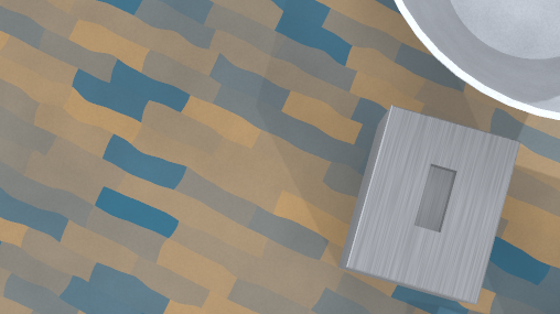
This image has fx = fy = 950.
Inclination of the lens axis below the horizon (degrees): 83°
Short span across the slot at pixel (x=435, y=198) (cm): 1.0 centimeters
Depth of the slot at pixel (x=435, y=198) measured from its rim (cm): 0.6 centimeters
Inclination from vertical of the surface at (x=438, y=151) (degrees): 90°
